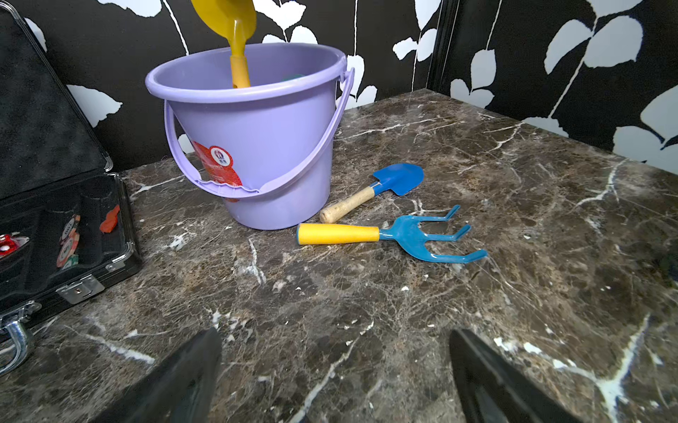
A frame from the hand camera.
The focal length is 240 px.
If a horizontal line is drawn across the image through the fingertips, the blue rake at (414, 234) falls above it.
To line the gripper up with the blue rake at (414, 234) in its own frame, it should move 10.2 cm to the right and 7.8 cm down.
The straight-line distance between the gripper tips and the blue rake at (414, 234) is 22.8 cm.
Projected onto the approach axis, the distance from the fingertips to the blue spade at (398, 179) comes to 29.5 cm.
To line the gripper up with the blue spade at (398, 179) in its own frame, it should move 10.4 cm to the right and 5.0 cm down.
